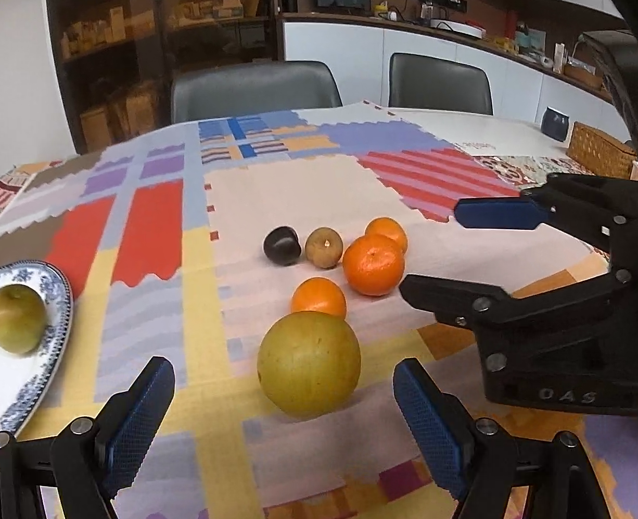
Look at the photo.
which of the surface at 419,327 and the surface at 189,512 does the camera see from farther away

surface at 419,327

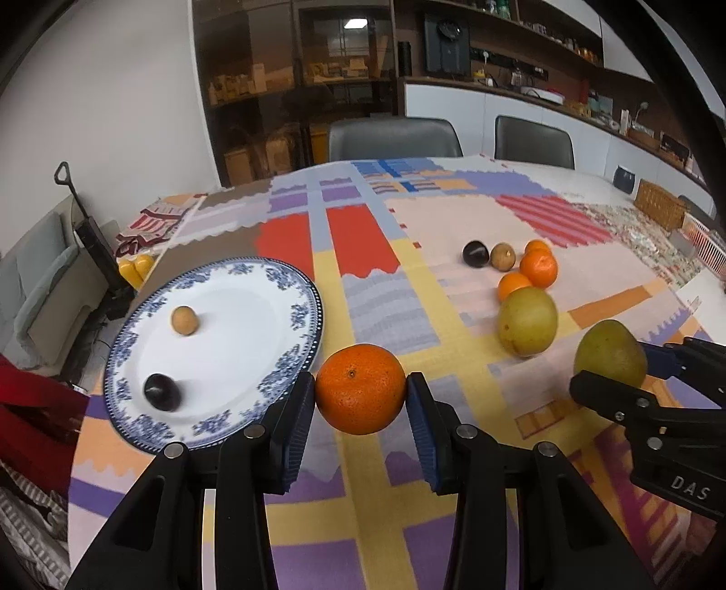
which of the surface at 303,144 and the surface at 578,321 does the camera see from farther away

surface at 303,144

